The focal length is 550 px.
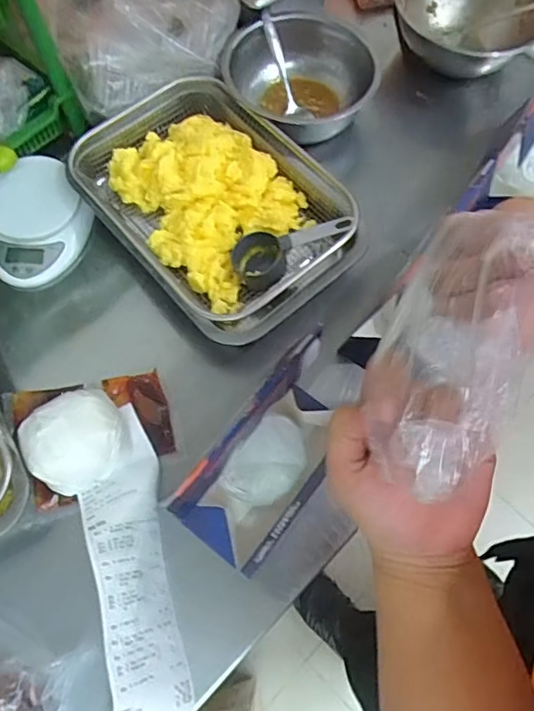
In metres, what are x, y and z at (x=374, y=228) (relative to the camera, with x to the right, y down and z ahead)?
(0.123, -0.145, 0.629)

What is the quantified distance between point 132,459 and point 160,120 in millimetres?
405

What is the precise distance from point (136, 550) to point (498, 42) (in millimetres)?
784

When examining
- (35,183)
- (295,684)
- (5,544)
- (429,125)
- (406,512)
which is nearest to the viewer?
(406,512)

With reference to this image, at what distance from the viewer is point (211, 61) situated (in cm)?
63.7

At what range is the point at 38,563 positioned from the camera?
1.620 feet

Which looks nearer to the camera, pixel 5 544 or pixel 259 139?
pixel 5 544

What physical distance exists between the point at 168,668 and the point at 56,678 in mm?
93

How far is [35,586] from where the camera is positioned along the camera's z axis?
48.6cm

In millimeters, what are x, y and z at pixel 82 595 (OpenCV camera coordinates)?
(-162, 211, 483)

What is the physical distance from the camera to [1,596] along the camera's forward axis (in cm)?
48.1

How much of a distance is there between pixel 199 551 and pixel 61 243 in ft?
1.190

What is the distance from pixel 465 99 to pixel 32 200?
0.564 metres

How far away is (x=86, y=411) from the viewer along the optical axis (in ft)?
1.630

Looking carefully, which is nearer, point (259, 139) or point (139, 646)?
point (139, 646)

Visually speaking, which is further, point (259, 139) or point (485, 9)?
point (485, 9)

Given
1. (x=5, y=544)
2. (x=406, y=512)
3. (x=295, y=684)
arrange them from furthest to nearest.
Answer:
(x=295, y=684), (x=5, y=544), (x=406, y=512)

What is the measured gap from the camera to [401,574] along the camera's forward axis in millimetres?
316

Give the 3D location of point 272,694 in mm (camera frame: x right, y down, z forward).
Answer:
(11, 763, 1238)

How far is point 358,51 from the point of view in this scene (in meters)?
0.687

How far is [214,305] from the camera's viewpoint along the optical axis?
58.1 cm

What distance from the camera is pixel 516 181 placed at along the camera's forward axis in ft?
2.024

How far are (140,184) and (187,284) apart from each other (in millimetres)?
138
